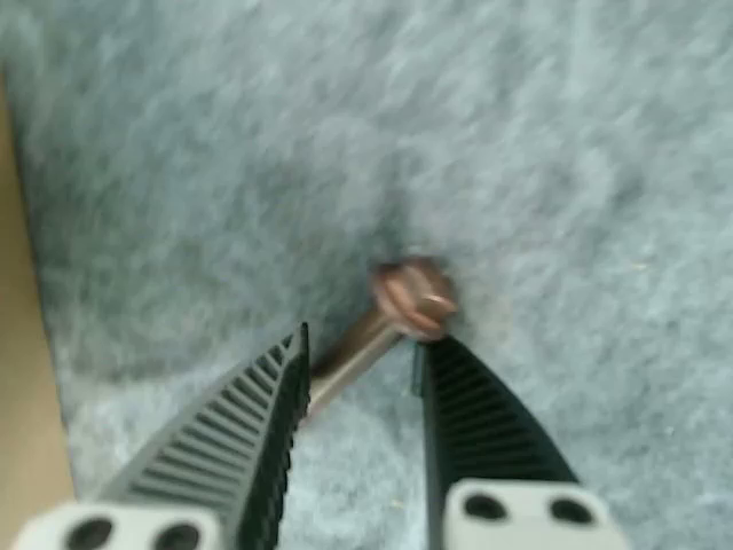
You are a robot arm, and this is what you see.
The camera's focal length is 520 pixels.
**Along the viewing direction, how far away is the bolt at <409, 300>? Tell me briefly.**
The bolt at <409, 300> is at a depth of 108 mm.

**Is the surface at <420, 528> further back in the scene than the carpet at <527, 138>? Write 1 for yes and 0 for no.**
1

**Give me the depth of the surface at <460, 272>. Use a full sentence.**
Looking through the camera, the surface at <460, 272> is about 115 mm away.

